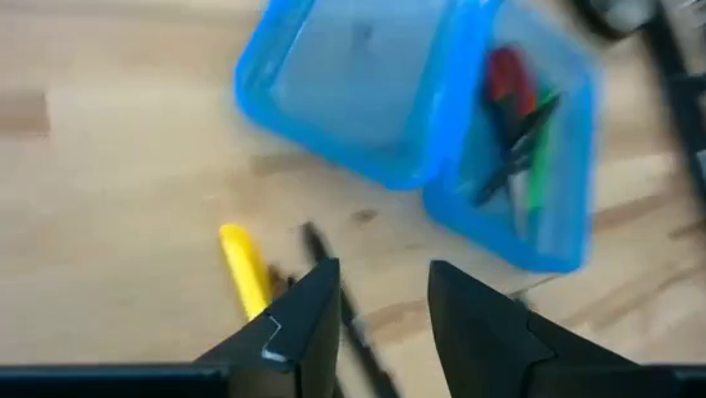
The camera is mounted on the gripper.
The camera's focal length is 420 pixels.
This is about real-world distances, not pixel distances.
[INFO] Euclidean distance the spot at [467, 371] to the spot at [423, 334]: 20.8cm
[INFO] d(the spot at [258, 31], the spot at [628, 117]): 43.2cm
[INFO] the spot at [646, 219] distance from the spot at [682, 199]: 9.2cm
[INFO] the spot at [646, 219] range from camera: 44.5cm
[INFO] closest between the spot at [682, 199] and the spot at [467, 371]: the spot at [467, 371]
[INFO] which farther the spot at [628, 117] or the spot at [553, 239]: the spot at [628, 117]
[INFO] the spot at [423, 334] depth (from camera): 27.7cm
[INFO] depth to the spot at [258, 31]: 26.0cm
